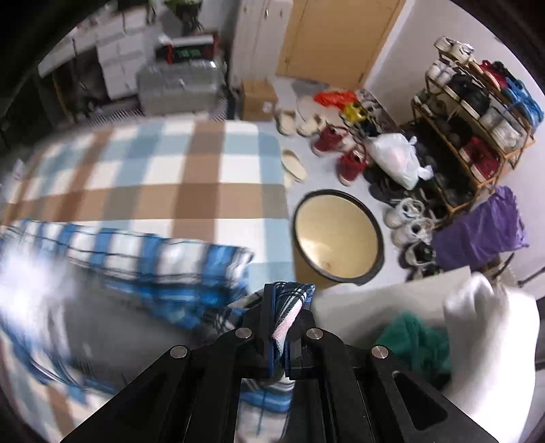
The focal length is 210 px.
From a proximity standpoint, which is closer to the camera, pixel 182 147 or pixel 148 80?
pixel 182 147

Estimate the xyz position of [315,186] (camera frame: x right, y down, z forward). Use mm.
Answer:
(152, -205, 847)

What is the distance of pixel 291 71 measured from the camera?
129.9 centimetres

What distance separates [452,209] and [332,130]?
670mm

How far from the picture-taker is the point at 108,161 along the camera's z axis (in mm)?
251

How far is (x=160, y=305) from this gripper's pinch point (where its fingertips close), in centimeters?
12.4

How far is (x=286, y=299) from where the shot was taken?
0.100 metres

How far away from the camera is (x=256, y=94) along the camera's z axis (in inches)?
33.04

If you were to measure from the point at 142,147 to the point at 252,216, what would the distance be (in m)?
0.230

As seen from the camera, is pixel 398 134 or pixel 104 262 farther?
pixel 398 134

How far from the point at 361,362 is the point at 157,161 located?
1.106 feet

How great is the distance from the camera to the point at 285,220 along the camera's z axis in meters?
0.268

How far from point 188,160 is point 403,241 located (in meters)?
0.827

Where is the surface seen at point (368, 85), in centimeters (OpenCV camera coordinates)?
(79.6, -133.8, 140.1)

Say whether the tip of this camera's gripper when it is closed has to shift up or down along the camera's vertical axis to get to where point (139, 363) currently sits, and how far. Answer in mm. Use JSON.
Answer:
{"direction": "down", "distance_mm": 94}

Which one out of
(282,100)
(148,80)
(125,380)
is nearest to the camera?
(125,380)

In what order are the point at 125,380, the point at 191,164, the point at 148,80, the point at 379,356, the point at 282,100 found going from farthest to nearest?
the point at 282,100 > the point at 148,80 > the point at 191,164 > the point at 125,380 > the point at 379,356

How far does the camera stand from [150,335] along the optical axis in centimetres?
16.9

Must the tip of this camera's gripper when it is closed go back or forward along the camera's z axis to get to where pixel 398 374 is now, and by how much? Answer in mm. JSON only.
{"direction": "back", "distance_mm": 78}

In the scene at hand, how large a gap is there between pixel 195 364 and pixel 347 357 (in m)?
0.055

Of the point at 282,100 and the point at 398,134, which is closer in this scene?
the point at 398,134

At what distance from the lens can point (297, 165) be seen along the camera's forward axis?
2.833 feet

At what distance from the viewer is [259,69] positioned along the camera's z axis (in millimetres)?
882

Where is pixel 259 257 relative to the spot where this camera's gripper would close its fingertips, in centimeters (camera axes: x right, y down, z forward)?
(-2.2, -1.2, 10.5)

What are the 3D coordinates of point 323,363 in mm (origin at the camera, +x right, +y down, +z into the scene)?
(15, 44, 61)

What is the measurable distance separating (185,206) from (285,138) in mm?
843

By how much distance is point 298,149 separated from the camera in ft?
3.054
